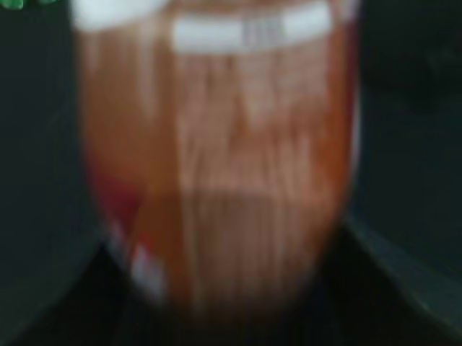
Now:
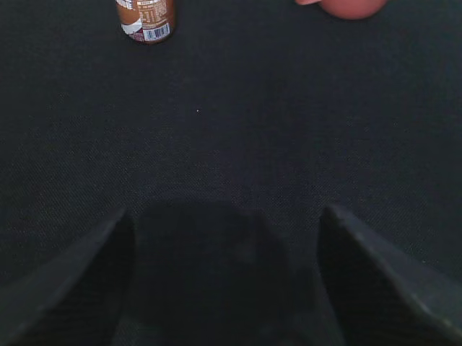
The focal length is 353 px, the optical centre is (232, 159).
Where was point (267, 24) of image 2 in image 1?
out of view
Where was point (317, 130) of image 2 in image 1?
out of view
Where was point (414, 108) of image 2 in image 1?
out of view
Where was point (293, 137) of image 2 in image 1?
out of view
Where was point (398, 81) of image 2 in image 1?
out of view
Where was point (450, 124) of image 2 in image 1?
out of view
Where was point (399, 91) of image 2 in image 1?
out of view
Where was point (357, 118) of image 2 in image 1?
out of view
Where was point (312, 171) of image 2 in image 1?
out of view
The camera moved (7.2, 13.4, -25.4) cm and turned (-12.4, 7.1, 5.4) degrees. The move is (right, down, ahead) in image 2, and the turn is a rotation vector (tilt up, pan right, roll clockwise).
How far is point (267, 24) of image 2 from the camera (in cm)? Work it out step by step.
Match in image 1: out of view, so can't triangulate
Depth by eye ≈ 33.1 cm
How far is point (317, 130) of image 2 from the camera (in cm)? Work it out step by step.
Match in image 1: out of view, so can't triangulate
Depth by eye ≈ 27.6 cm
